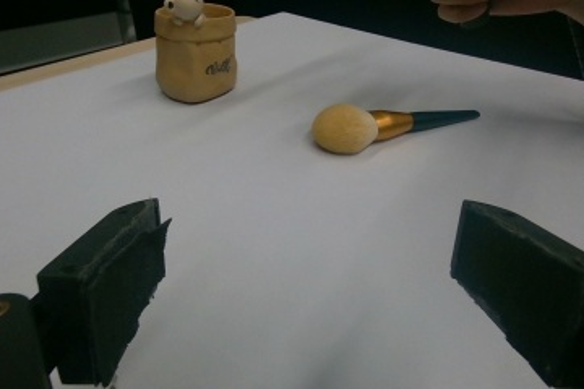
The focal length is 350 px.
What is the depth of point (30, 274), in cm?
19.1
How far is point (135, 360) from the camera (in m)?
0.160
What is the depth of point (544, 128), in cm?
36.6
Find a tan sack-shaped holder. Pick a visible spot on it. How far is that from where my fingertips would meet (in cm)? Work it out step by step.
Where the fingertips would meet: pixel (307, 218), depth ~ 11.4 cm
Tan sack-shaped holder: pixel (197, 60), depth ~ 32.8 cm
Forward = object depth - fingertip depth = 32.8 - 11.4 = 21.4 cm
Right of the fingertips ~ -8.5 cm
Down from the fingertips ~ -13.3 cm
Total distance = sqrt(forward**2 + right**2 + down**2) = sqrt(21.4**2 + (-8.5)**2 + (-13.3)**2) = 26.6 cm
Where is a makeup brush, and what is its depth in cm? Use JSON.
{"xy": [347, 127], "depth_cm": 28.6}
